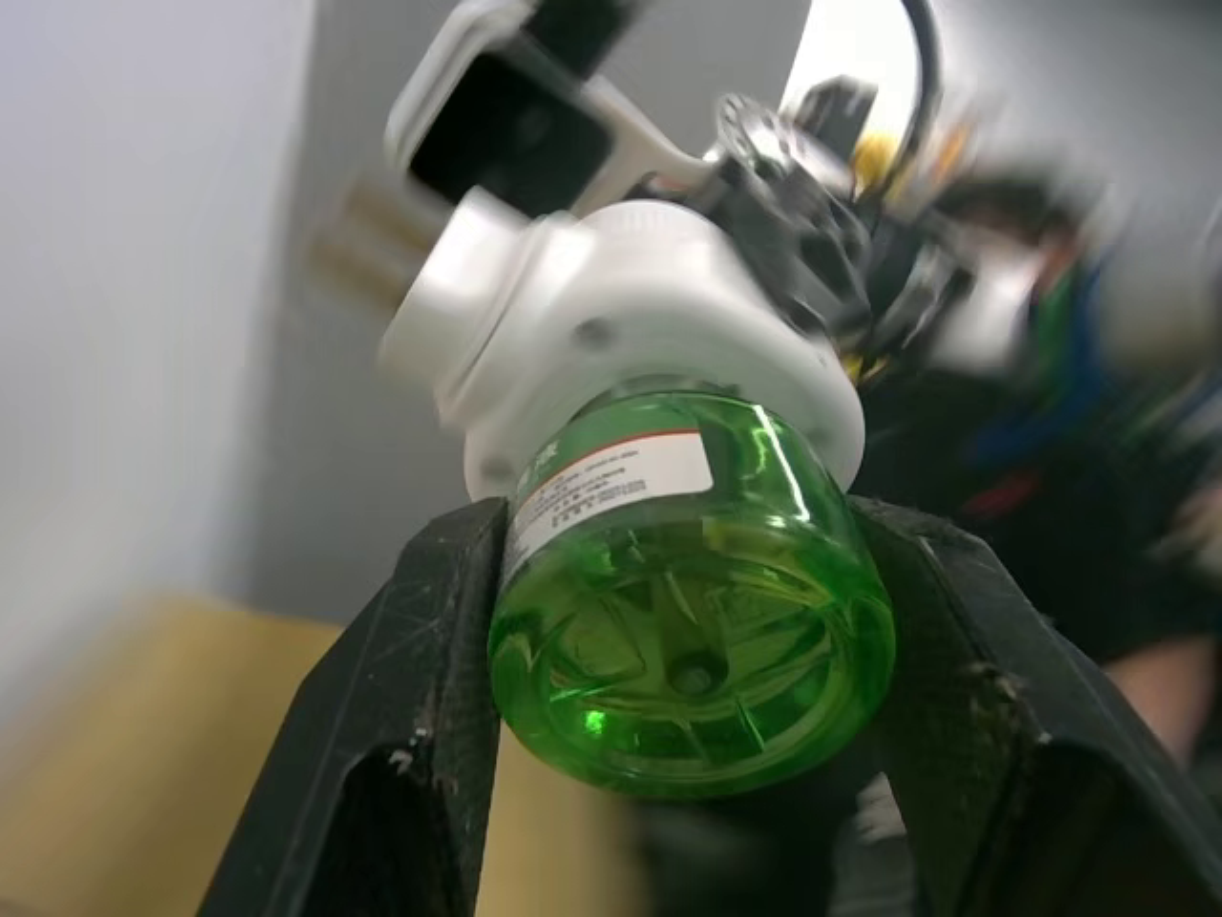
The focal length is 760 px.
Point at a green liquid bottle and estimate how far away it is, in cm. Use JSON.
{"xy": [694, 639], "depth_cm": 7.6}
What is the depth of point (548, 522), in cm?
7.6
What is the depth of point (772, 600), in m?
0.07
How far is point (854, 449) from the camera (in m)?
0.11
